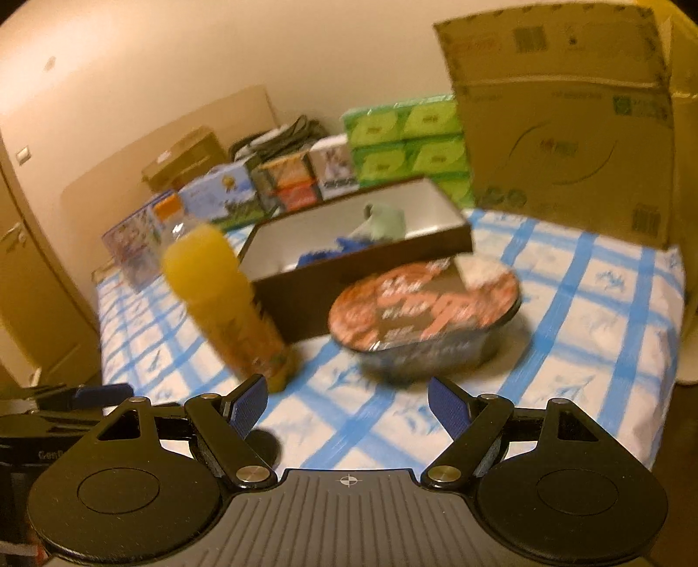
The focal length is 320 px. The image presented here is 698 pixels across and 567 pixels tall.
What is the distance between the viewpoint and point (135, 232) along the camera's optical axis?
0.844m

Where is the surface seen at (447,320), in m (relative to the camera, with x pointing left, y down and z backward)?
(-0.094, 0.018, -0.302)

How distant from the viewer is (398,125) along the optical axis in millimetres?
607

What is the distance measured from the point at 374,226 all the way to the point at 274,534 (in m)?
0.479

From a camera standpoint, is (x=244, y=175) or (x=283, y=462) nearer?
(x=283, y=462)

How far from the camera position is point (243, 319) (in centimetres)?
35.9

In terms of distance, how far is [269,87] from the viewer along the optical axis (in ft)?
5.386

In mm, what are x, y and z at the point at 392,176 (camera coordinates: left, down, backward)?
(-98, -277, -686)

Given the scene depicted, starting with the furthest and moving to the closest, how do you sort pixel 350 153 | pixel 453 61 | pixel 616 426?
pixel 350 153 → pixel 453 61 → pixel 616 426

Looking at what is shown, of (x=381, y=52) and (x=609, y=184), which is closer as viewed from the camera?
(x=609, y=184)

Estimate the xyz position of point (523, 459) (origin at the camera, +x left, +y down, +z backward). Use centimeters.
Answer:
(-3.8, 3.4, -5.8)

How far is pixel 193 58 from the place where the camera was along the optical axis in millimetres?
1362

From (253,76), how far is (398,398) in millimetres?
2090

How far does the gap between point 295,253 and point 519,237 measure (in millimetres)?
433

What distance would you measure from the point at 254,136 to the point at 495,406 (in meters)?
1.952

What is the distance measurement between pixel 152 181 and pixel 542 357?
5.518 ft

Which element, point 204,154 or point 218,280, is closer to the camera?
point 218,280

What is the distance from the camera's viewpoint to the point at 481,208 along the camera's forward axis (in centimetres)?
62.2

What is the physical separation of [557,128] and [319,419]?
55.2cm

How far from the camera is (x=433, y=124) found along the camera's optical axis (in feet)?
1.876

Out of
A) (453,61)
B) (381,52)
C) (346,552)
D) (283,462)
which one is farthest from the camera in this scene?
(381,52)

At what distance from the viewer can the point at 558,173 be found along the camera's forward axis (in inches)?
17.31

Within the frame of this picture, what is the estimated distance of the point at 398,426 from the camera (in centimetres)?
32.3
